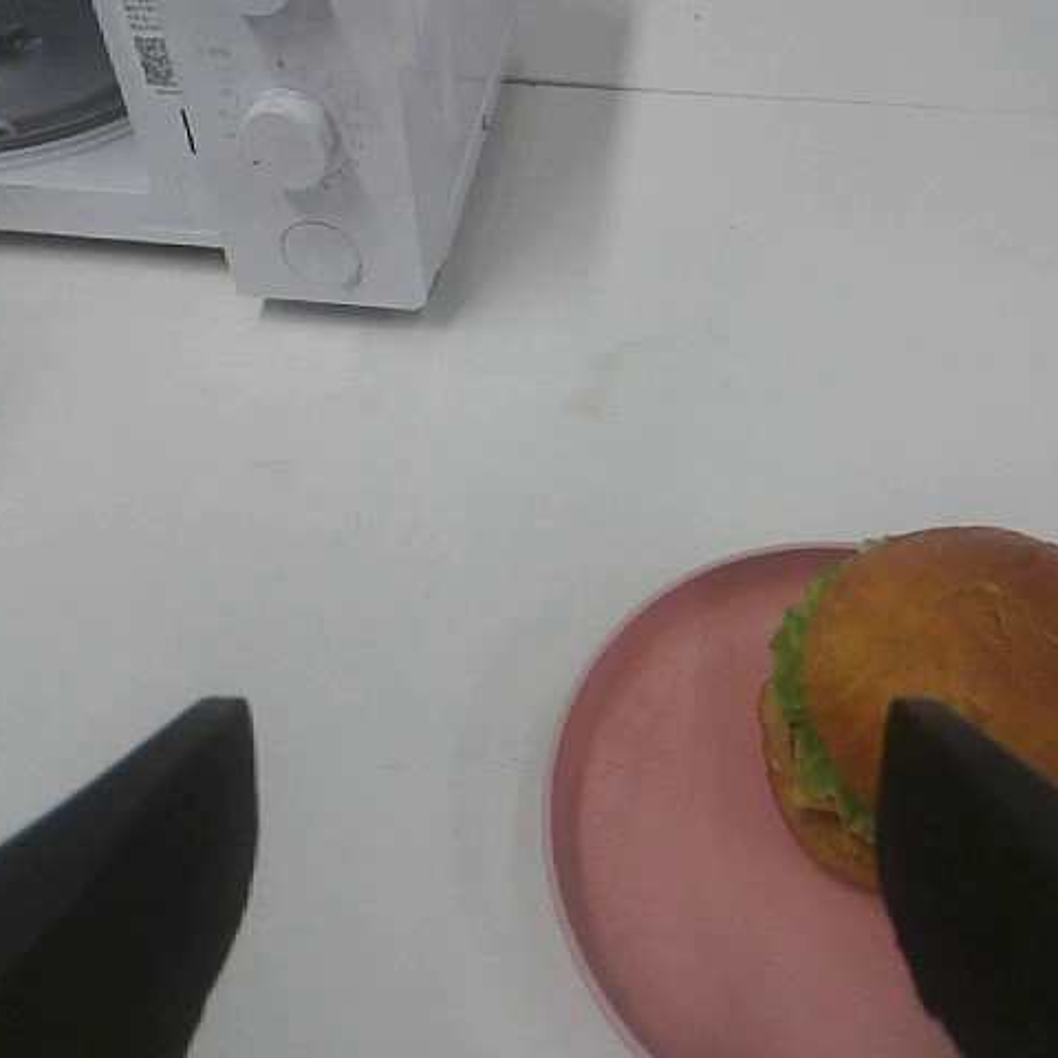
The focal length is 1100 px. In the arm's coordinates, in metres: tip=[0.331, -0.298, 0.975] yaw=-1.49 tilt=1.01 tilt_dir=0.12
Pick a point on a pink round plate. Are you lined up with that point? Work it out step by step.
Pink round plate: at (682, 827)
Where the gripper would land if lowered vertically: below the image
Gap right in the image ≈ 0.029 m
Gap up in the image ≈ 0.080 m
Image right, in the arm's axes = (cos(yaw), sin(yaw)) = (cos(-1.49), sin(-1.49)) = (0.081, -0.997)
Image up, in the arm's axes = (-sin(yaw), cos(yaw)) = (0.997, 0.081)
Move = gap right × image right + gap up × image up = 0.029 × (0.081, -0.997) + 0.080 × (0.997, 0.081) = (0.082, -0.022) m
Goal = tip + move = (0.331, -0.298) + (0.082, -0.022) = (0.413, -0.320) m
Length of the move = √(0.082² + (-0.022)²) = 0.085 m
Lined up (within 0.02 m)? 0.085 ≥ 0.02, so no
